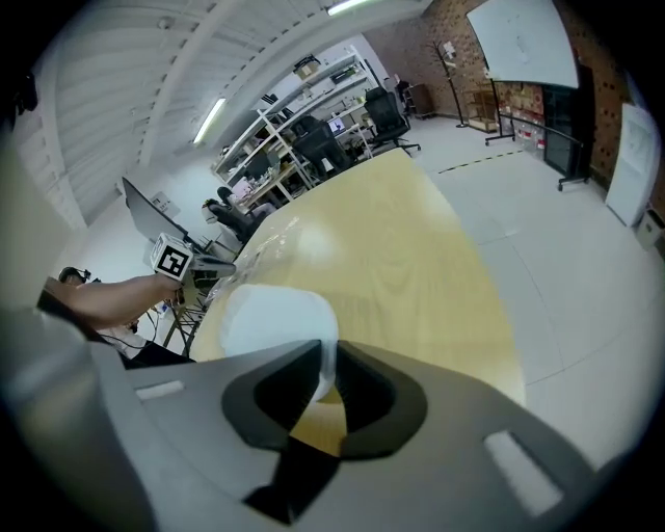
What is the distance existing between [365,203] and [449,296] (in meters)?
0.217

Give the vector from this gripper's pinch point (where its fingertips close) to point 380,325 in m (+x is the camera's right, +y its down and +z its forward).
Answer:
(0.049, 0.002, 0.020)

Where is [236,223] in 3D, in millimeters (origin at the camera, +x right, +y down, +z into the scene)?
(-1444, -581, 2104)

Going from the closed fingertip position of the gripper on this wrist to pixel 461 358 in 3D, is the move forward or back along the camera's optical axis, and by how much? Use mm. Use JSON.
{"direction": "back", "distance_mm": 29}

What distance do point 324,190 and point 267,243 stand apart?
23.3 centimetres

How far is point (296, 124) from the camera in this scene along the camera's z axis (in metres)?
1.293

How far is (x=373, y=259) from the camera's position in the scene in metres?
0.181

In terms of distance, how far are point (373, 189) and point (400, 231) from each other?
0.152 m

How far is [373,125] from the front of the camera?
2.018m

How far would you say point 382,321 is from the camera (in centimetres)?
12.8

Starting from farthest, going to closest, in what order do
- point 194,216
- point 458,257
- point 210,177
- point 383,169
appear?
1. point 210,177
2. point 194,216
3. point 383,169
4. point 458,257

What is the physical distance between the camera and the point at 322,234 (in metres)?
0.285

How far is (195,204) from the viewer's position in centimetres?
246.7

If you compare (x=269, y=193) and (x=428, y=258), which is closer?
(x=428, y=258)

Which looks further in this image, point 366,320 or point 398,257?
point 398,257

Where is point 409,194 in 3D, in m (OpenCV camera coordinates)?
(0.120, -0.105, 0.218)

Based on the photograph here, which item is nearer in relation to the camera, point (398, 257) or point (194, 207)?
point (398, 257)

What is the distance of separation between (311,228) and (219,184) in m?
4.191

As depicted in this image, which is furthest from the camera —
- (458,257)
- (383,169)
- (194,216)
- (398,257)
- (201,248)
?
(194,216)

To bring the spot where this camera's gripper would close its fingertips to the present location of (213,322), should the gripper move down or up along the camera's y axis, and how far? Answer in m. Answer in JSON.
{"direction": "down", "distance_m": 0.095}

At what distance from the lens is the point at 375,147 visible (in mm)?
2436

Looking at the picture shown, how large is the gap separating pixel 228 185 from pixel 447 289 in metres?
4.551

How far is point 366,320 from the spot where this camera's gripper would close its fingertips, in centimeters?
4.9

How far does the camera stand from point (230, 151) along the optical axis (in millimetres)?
2556

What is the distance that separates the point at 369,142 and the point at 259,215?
2279mm

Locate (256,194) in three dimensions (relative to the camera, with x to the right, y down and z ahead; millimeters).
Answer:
(-1337, -1187, 2460)

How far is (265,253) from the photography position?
392 mm
